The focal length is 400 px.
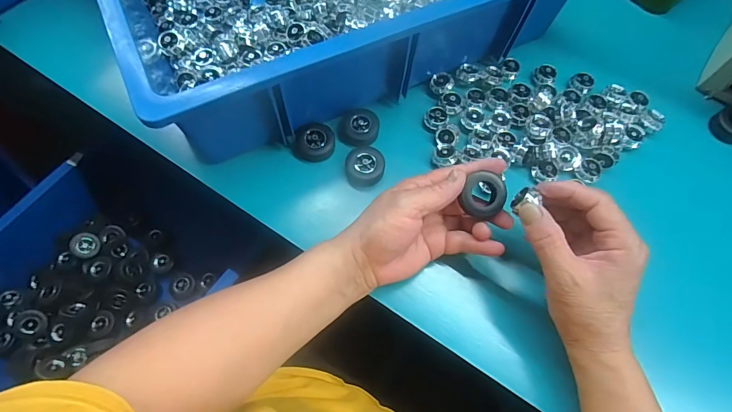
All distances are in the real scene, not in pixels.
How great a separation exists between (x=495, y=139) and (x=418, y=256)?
15.5 cm

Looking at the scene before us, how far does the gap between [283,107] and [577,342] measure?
0.29 metres

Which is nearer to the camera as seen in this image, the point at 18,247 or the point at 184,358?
the point at 184,358

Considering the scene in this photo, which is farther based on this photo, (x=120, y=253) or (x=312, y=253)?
(x=120, y=253)

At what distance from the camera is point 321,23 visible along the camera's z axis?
1.410 feet

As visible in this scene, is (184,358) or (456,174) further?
(456,174)

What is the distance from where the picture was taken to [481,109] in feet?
1.35

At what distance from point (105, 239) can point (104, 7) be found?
38.2 centimetres

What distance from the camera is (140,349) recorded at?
10.53 inches

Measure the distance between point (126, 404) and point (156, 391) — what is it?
0.02 meters

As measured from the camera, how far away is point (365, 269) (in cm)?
31.0

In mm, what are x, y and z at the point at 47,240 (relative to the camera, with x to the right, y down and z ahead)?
(-453, 49, 564)

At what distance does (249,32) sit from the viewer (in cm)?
42.1

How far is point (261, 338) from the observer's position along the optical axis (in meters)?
0.29

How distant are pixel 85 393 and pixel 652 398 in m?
0.37

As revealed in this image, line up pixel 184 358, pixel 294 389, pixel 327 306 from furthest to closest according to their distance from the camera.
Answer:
pixel 294 389 > pixel 327 306 > pixel 184 358

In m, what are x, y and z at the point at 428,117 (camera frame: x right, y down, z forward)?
(0.065, -0.092, 0.411)

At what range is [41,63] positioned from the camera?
1.512 ft

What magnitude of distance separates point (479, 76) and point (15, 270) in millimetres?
664

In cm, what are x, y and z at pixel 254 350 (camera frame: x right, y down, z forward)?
(-8.0, 10.4, 28.6)

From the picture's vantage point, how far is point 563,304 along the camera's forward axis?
0.28m

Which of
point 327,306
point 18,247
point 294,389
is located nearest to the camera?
point 327,306

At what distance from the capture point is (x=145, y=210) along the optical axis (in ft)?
2.00
